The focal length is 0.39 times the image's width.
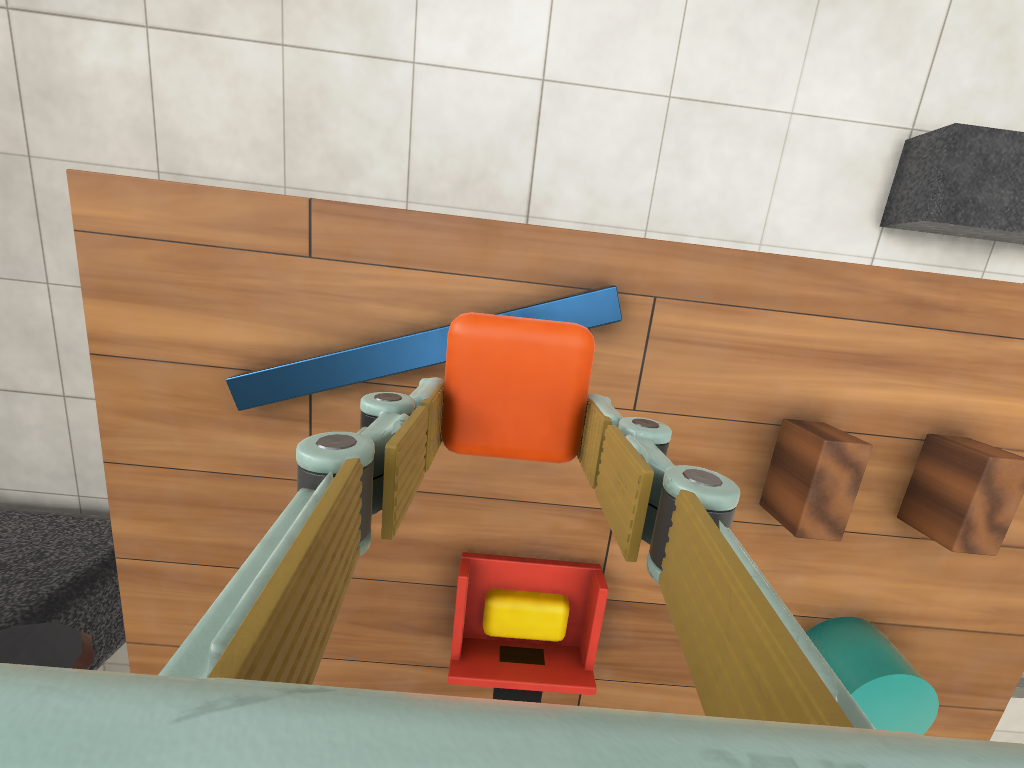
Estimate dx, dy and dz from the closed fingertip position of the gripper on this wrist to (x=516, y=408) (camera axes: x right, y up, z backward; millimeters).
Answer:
(2, 11, -2)

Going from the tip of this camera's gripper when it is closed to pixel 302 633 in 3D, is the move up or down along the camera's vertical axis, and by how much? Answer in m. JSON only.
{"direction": "down", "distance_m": 0.022}

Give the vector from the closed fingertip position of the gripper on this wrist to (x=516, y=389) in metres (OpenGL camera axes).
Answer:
(0.002, 0.020, 0.000)

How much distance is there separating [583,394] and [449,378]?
0.063 m

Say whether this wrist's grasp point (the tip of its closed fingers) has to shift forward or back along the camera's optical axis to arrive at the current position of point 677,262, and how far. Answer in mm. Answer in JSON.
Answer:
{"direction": "forward", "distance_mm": 190}

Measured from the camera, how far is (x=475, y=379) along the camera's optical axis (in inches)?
7.76

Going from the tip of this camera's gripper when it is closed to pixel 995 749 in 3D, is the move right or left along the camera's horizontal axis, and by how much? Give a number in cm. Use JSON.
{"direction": "right", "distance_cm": 3.3}

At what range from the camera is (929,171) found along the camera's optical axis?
3.192 feet

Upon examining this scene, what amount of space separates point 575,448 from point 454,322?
8.3 centimetres

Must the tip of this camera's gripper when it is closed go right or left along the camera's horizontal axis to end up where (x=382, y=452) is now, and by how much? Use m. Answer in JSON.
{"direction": "left", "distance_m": 0.043}

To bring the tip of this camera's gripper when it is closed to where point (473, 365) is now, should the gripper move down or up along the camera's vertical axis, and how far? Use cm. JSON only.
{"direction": "up", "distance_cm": 3.1}

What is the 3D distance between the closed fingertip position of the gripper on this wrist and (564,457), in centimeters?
3.0

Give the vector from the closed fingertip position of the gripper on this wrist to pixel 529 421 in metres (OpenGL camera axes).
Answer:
(0.008, 0.005, -0.003)

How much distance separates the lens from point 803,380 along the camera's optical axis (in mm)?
417

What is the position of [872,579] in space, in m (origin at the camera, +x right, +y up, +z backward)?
(0.398, -0.216, -0.474)

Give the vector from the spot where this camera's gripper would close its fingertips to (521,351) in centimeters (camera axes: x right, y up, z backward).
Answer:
(0.4, 3.7, 0.5)

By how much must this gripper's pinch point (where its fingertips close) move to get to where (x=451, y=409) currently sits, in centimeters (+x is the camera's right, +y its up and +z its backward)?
(-2.9, 1.0, -0.3)

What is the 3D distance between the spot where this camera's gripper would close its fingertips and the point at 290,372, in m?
0.276

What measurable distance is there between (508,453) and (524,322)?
0.063 metres

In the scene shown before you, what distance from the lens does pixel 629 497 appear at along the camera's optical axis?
0.455 feet
